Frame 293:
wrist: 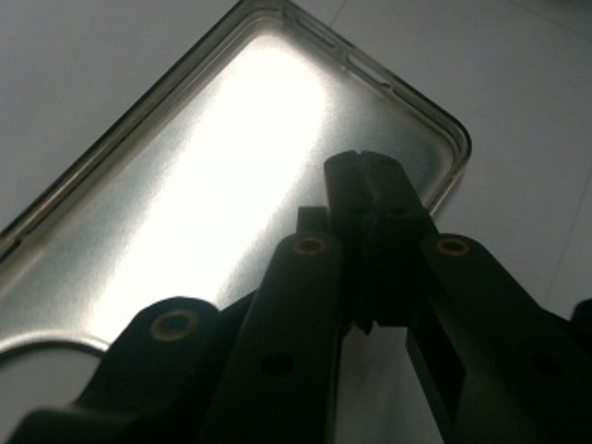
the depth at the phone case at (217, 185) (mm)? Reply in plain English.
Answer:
I'd say 115 millimeters.
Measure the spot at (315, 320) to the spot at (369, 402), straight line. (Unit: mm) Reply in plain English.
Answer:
My estimate is 54 millimeters.
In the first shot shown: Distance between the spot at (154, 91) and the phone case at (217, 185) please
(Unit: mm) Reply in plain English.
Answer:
Close to 35 millimeters.
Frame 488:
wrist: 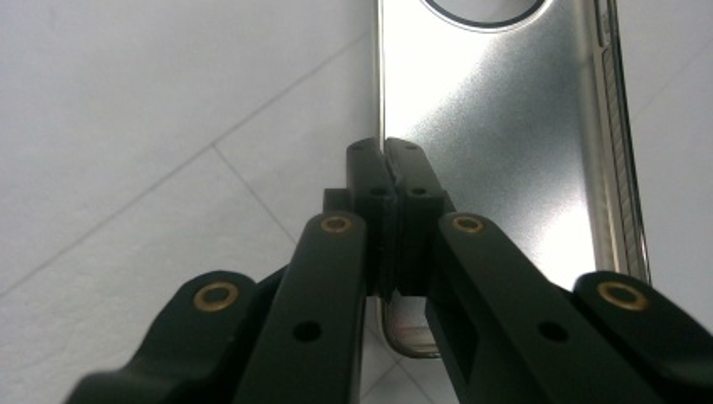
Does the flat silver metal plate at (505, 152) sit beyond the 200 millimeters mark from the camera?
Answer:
No.
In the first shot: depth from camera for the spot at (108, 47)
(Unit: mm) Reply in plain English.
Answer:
Somewhere near 125 millimeters.
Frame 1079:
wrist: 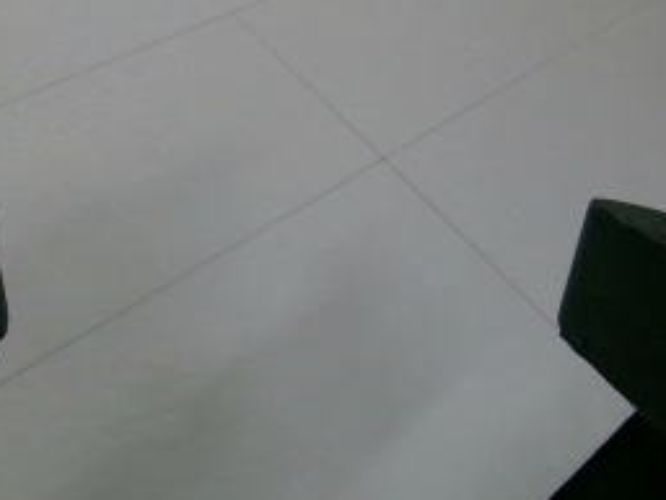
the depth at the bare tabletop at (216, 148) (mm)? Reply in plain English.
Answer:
It's roughly 192 millimeters from the lens.
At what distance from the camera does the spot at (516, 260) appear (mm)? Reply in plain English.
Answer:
The spot at (516, 260) sits about 194 millimeters away.
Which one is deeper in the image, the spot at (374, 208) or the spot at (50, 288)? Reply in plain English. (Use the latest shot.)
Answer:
The farther one is the spot at (374, 208).
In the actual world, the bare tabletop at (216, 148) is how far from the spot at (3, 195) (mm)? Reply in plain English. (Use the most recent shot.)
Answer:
They're about 71 millimeters apart.
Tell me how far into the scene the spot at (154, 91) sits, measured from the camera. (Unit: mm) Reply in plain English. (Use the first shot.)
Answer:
122 millimeters.
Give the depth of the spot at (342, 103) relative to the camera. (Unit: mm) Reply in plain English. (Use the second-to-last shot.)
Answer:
127 millimeters, roughly.
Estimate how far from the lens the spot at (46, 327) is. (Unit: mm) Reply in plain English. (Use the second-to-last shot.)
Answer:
Its depth is about 104 millimeters.
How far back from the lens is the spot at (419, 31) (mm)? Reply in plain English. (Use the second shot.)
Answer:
Approximately 128 millimeters.
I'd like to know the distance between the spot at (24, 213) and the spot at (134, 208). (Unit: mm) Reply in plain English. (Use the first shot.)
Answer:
My estimate is 29 millimeters.
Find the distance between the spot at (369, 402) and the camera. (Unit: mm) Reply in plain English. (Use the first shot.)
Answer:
102 millimeters from the camera.
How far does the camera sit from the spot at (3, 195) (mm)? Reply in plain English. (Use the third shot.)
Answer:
The camera is 166 millimeters from the spot at (3, 195).
